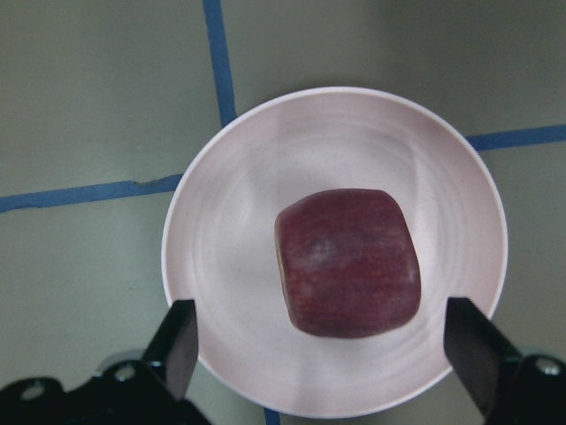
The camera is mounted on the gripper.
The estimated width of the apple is 6 centimeters.
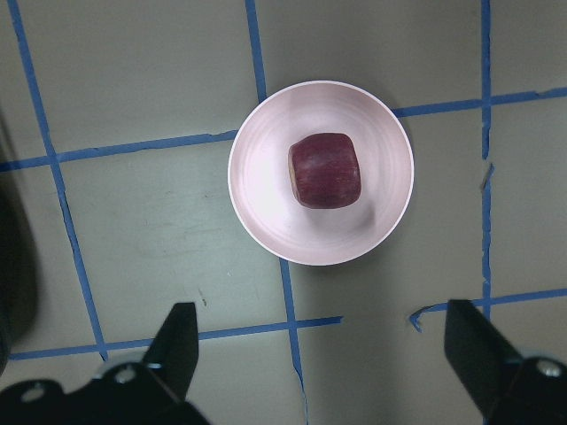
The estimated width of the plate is 19 centimeters.
